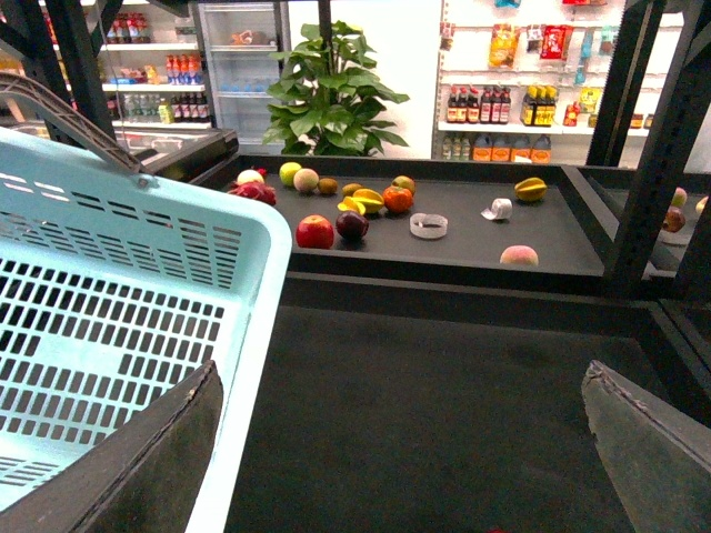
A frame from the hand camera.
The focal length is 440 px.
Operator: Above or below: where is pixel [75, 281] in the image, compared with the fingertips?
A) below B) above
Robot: B
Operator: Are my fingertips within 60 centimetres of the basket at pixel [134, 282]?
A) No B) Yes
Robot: B
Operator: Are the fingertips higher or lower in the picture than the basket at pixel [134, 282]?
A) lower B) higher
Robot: A
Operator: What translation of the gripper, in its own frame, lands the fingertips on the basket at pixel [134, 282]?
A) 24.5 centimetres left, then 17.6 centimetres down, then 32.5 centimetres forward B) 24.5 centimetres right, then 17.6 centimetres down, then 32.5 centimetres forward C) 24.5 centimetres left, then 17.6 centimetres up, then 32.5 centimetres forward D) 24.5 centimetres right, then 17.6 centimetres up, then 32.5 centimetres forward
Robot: A
